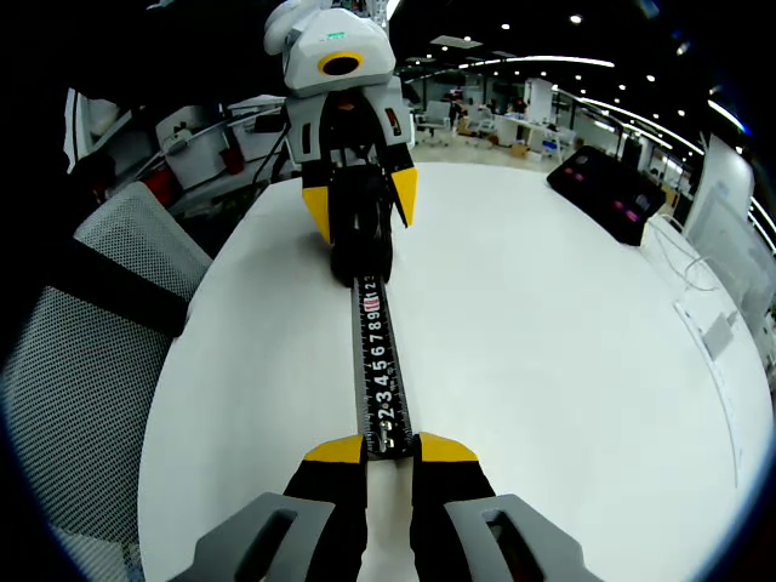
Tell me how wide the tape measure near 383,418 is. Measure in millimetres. 26 millimeters wide.
